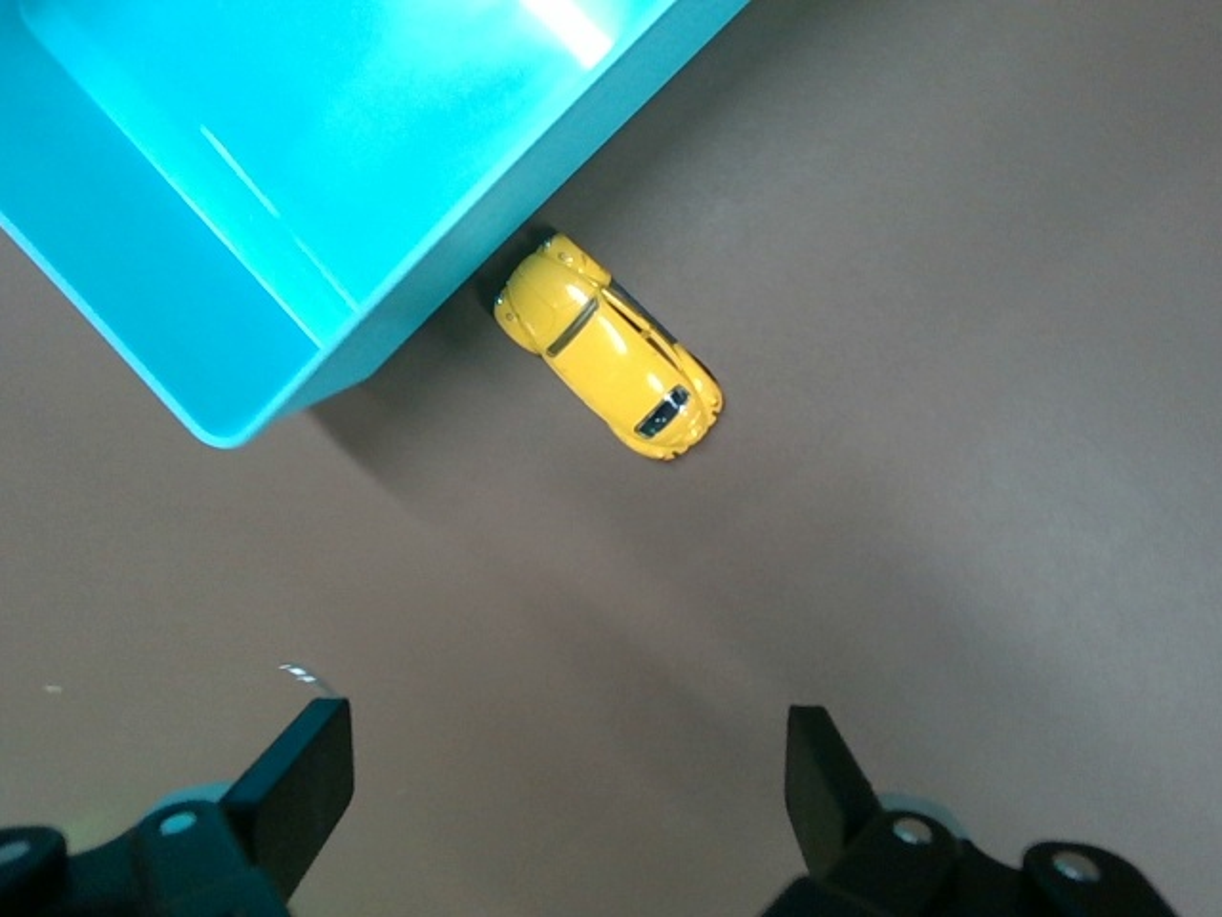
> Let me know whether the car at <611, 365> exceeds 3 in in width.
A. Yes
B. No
B
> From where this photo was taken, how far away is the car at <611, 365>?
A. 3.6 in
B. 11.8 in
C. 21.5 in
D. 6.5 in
B
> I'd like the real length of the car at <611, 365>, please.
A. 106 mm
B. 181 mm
A
